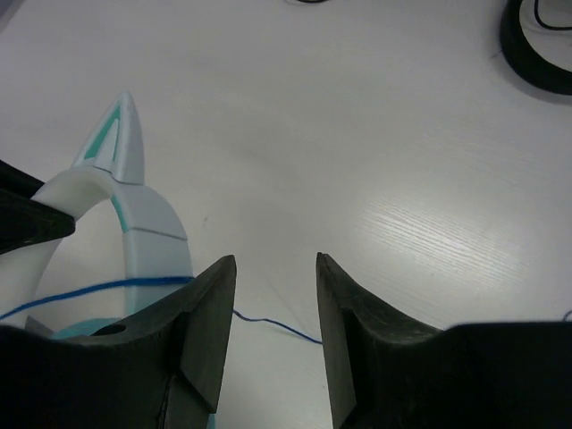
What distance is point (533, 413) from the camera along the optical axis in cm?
2.9

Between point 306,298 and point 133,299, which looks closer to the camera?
point 133,299

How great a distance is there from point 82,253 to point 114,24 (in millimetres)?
319

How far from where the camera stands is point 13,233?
7.46 inches

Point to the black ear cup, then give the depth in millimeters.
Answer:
(536,46), 395 millimeters

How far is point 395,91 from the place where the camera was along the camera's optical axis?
407 millimetres

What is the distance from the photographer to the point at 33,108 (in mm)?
468

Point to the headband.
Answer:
[147,228]

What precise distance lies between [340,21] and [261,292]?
1.135 ft

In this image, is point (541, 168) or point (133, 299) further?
point (541, 168)

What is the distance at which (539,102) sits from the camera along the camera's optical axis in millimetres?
382

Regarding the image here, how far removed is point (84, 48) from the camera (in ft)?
1.580

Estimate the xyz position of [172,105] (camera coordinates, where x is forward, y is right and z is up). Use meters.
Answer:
(0.441, -0.145, 0.139)

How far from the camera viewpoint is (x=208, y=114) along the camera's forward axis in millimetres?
431

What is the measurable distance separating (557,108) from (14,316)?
523mm

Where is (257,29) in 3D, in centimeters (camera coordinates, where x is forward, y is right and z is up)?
(45.3, -3.9, 24.3)

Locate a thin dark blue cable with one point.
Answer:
(100,286)

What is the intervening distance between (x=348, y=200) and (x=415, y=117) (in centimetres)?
12.3

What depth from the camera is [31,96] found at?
0.473 m

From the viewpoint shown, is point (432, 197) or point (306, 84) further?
point (306, 84)
